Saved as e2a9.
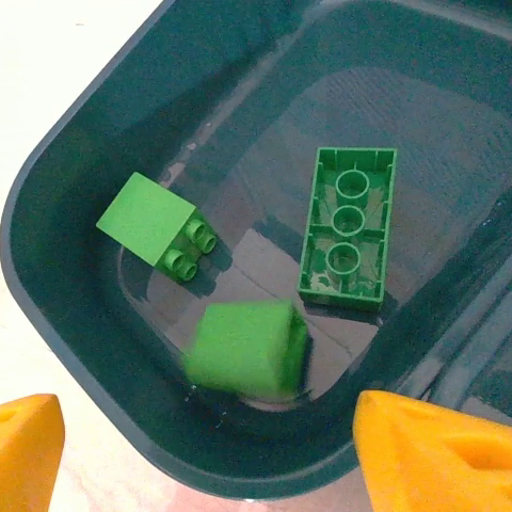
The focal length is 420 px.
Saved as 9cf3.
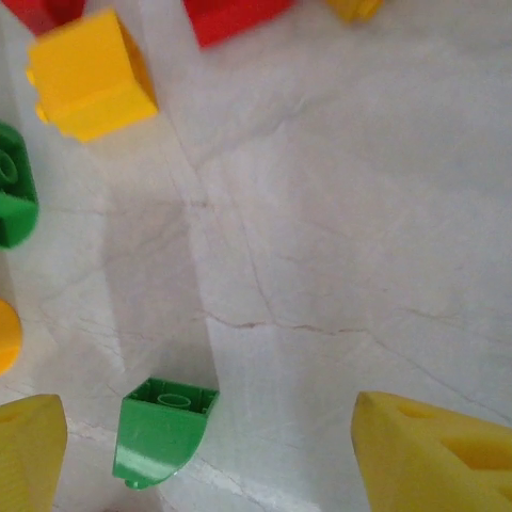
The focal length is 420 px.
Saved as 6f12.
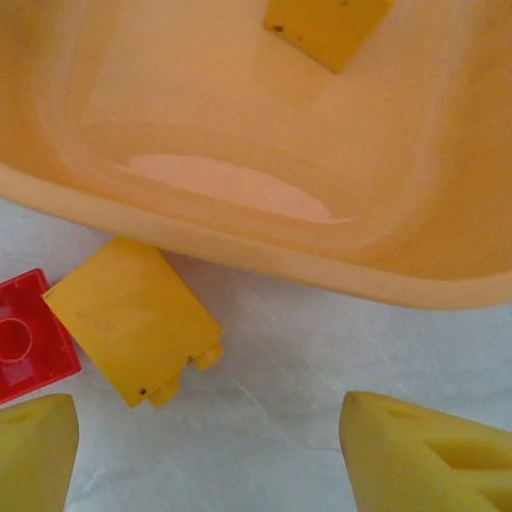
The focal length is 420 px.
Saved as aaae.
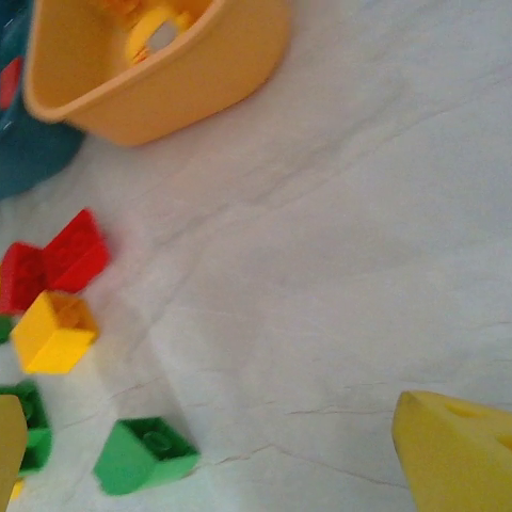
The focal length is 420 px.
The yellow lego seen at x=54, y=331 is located 6.6 inches from the end effector's fingertips.
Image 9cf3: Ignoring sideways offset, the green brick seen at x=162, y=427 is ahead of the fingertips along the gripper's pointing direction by 1.4 inches.
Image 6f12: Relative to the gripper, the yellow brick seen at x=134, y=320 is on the left.
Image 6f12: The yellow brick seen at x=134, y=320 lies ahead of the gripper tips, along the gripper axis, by 0.9 inches.
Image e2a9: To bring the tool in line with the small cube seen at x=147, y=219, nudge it left.
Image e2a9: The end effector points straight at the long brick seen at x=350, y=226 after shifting 2.3 inches to the right and 0.3 inches up.
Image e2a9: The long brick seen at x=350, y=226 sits 6.7 inches from the camera.
